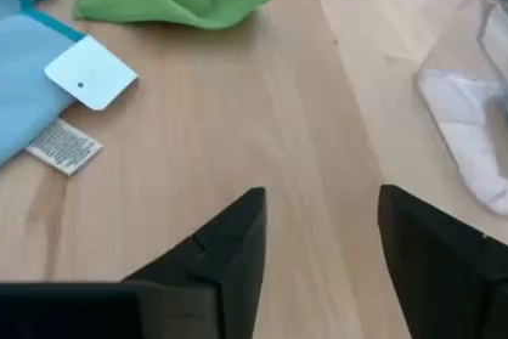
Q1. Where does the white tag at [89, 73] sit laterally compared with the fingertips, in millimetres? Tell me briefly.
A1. Maybe 118mm to the left.

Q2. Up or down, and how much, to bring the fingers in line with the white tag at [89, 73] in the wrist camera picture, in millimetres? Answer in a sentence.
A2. I'd say 11mm up.

